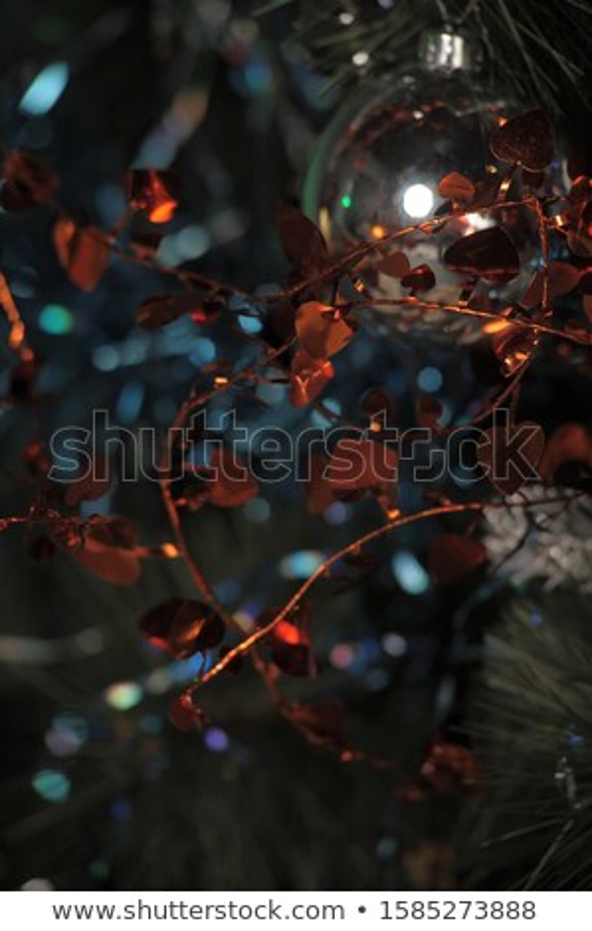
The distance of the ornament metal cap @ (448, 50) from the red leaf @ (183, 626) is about 0.19 metres.
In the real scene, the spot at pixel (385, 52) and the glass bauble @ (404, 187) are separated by 0.07 metres, point to point.
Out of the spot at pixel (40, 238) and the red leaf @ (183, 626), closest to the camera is the red leaf @ (183, 626).
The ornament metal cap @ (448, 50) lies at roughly 0.57 metres from the camera.
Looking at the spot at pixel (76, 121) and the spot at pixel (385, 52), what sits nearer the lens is the spot at pixel (385, 52).
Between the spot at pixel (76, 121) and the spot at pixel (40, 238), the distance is 0.05 metres.
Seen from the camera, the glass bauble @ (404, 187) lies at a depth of 0.55 metres.
